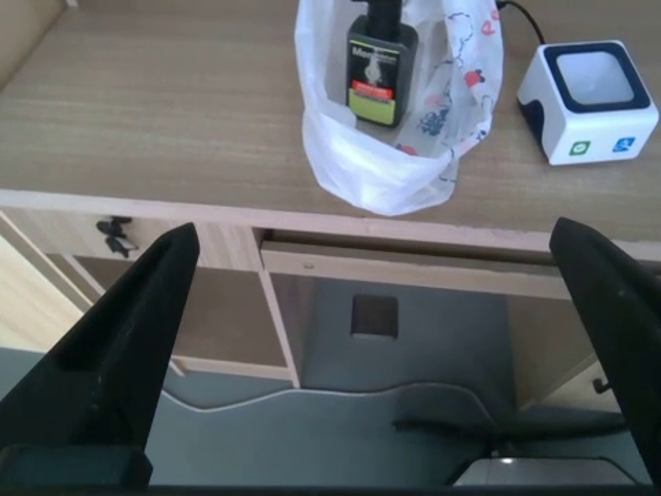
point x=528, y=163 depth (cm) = 47.9
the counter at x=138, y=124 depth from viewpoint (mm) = 511
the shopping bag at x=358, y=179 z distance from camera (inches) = 15.1
